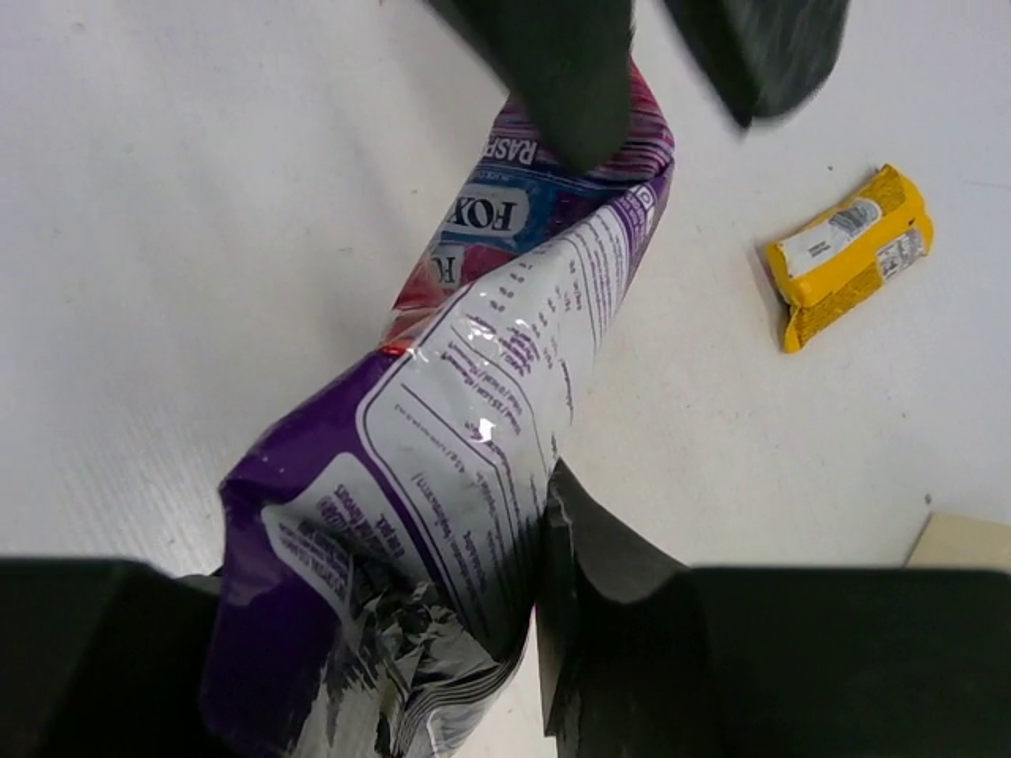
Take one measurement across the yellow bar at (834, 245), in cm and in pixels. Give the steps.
Real span ≈ 5.8 cm
Edges: (815, 216), (869, 296)
Span in pixels = √((869 - 815)² + (296 - 216)²) = 97 px
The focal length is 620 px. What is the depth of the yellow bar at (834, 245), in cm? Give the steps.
Distance = focal length × real span / span in pixels = 620 × 5.8 / 97 = 37.1 cm
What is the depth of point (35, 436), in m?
0.25
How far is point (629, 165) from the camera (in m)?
0.12
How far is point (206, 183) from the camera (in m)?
0.27
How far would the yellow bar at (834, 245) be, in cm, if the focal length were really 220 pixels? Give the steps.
Distance = focal length × real span / span in pixels = 220 × 5.8 / 97 = 13.2 cm
